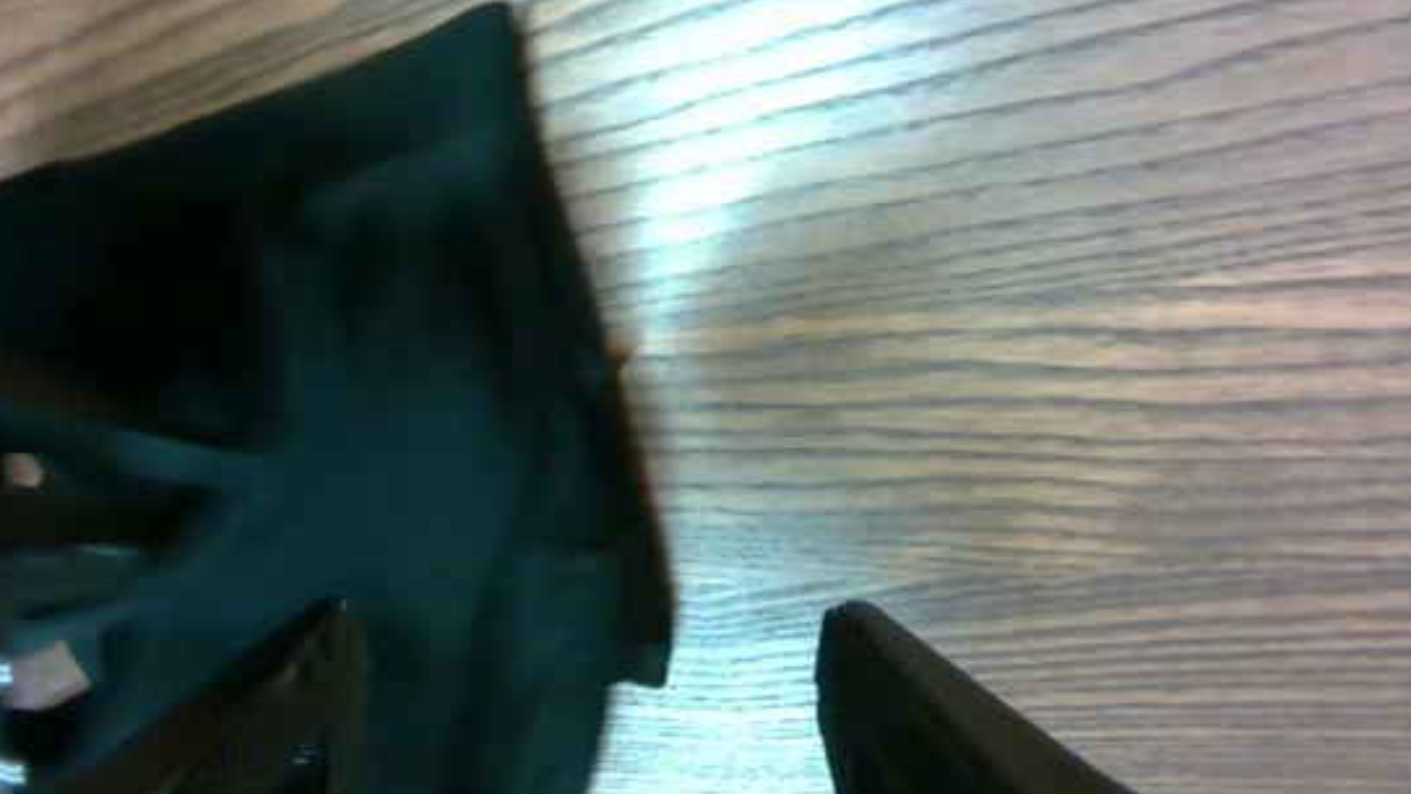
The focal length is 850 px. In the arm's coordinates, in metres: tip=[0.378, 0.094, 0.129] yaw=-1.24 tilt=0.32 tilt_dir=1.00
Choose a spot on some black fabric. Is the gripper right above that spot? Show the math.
Black fabric: at (292, 272)
Going straight down, the gripper lands at: (695, 377)
Offset right in the picture: about -0.118 m
Offset up in the picture: about 0.025 m
Picture right, in the arm's axes = (cos(yaw), sin(yaw)) = (cos(-1.24), sin(-1.24)) = (0.325, -0.946)
Picture up, in the arm's axes = (-sin(yaw), cos(yaw)) = (0.946, 0.325)
Move = offset right * picture right + offset up * picture up = -0.118 * (0.325, -0.946) + 0.025 * (0.946, 0.325) = (-0.015, 0.120) m
New position = tip + move = (0.378, 0.094) + (-0.015, 0.120) = (0.363, 0.214) m
Distance to move = sqrt((-0.015)^2 + 0.120^2) = 0.121 m
Lined up (within 0.02 m)? 0.121 >= 0.02, so no
